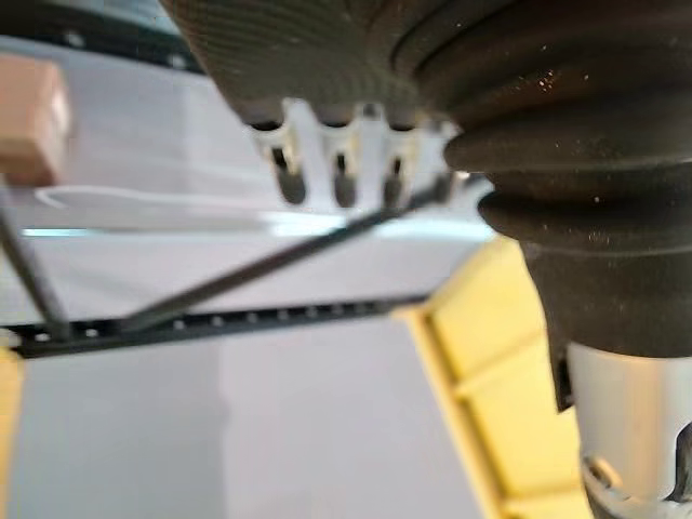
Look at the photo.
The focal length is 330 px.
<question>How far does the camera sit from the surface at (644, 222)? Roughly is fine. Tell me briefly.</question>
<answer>The camera is separated from the surface at (644, 222) by 0.05 m.</answer>
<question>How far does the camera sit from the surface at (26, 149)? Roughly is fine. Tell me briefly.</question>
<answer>The camera is separated from the surface at (26, 149) by 0.80 m.</answer>
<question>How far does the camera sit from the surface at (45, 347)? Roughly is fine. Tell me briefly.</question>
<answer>The camera is separated from the surface at (45, 347) by 0.42 m.</answer>
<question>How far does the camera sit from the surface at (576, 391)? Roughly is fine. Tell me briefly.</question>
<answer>The camera is separated from the surface at (576, 391) by 0.11 m.</answer>
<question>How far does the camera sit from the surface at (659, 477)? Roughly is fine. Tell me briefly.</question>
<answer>The camera is separated from the surface at (659, 477) by 0.11 m.</answer>
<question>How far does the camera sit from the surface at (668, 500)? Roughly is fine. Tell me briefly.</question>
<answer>The camera is separated from the surface at (668, 500) by 0.11 m.</answer>
